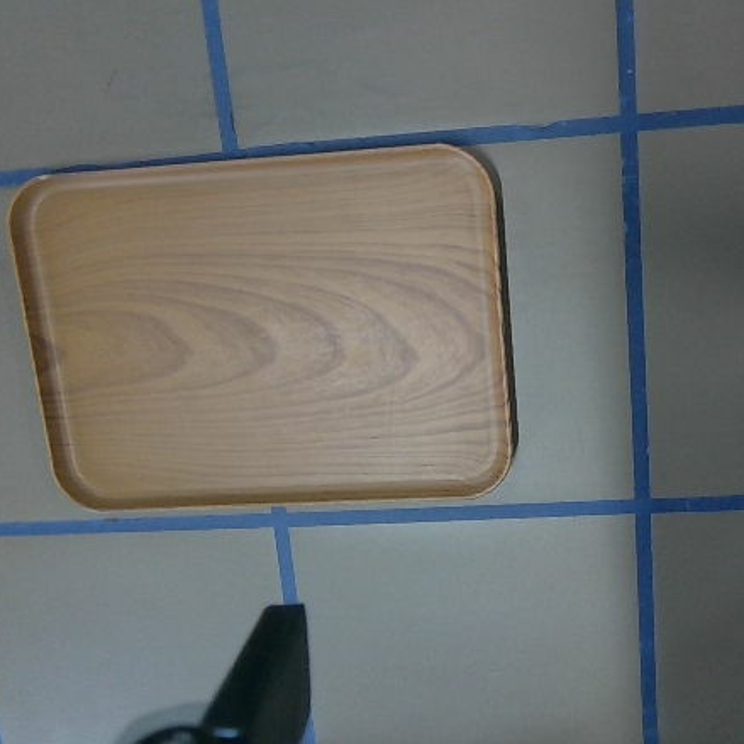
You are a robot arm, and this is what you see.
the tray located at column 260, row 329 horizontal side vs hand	left
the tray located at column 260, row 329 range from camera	509 millimetres
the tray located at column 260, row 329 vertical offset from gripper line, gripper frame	25 millimetres up
